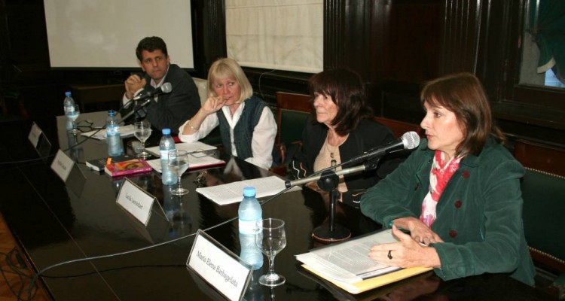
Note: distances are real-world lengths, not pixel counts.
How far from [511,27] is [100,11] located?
405cm

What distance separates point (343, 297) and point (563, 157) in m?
0.93

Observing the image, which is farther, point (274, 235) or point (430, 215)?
point (430, 215)

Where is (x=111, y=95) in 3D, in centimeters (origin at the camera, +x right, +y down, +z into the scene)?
(-179, -57, 542)

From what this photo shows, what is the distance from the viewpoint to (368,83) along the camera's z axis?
330cm

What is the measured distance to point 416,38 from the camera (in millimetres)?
2965

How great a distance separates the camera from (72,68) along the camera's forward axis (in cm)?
531

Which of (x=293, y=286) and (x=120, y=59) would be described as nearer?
(x=293, y=286)

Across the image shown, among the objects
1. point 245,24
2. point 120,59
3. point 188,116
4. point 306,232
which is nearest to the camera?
point 306,232

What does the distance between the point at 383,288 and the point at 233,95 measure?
1778 millimetres

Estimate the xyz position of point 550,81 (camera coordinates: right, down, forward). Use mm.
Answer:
(1231, -317, 2369)

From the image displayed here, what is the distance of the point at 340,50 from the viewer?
135 inches

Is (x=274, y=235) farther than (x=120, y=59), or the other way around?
(x=120, y=59)

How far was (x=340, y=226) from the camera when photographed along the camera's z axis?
61.2 inches

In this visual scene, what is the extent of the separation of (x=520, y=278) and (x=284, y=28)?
291 cm

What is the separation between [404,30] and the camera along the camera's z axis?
305 cm

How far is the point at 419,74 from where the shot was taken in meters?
2.99

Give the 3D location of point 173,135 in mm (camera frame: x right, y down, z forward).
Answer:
(-670, -90, 3172)

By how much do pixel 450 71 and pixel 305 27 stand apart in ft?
4.47

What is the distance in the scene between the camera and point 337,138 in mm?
2334

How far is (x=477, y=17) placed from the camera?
2.54 m

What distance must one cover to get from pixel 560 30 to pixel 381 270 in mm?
1662

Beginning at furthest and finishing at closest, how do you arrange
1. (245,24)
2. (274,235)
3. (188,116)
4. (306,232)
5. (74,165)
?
(245,24) → (188,116) → (74,165) → (306,232) → (274,235)
